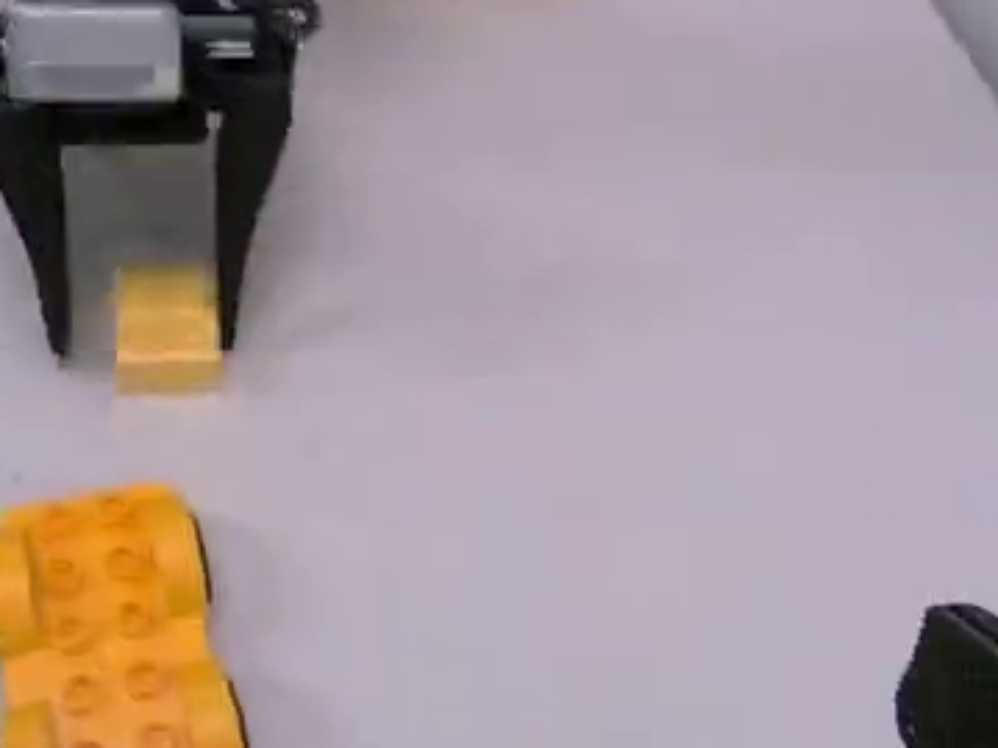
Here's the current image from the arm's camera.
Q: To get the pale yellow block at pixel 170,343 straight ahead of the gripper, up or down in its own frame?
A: down
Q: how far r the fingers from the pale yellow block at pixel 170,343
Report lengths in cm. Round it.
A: approx. 26 cm
